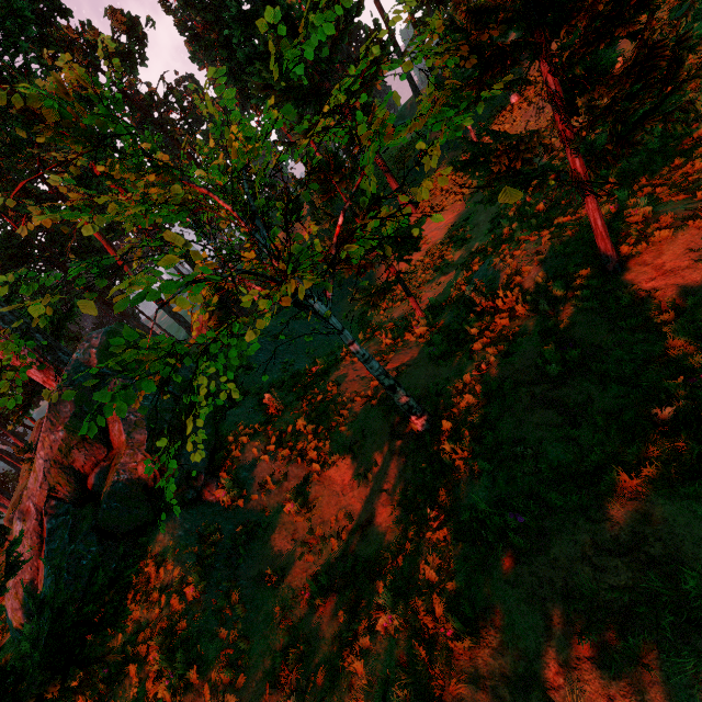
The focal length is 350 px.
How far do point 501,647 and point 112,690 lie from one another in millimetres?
6891

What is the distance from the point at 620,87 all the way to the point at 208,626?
33.9 ft

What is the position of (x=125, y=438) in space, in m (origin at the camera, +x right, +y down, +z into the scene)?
(-5.89, 2.28, 9.16)

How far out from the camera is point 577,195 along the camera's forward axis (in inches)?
419

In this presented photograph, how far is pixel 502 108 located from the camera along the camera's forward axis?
2270 centimetres

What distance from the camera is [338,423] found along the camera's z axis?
9031mm

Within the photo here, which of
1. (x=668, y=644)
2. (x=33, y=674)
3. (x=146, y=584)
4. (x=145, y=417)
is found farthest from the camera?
(x=145, y=417)

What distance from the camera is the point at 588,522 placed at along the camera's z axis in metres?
3.85

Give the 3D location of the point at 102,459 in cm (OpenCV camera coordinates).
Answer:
(-669, 291, 945)

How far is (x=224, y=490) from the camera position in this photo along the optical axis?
875cm

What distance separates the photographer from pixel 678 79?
13.2 feet

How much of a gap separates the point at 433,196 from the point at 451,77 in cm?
625

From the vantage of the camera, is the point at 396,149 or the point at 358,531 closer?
the point at 358,531

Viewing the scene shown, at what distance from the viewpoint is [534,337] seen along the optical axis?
6.56m

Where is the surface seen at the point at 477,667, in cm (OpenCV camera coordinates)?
(134, 335, 372)

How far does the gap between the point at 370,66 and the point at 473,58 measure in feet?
59.3

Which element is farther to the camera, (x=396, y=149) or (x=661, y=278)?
(x=396, y=149)

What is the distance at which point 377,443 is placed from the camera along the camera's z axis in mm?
7902

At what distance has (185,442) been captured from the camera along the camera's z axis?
966 centimetres

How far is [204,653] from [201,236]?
2020 cm

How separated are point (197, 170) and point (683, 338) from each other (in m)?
8.00

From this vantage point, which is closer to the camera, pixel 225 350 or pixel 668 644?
pixel 668 644

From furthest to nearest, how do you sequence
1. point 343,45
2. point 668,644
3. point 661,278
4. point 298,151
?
point 343,45 → point 661,278 → point 298,151 → point 668,644
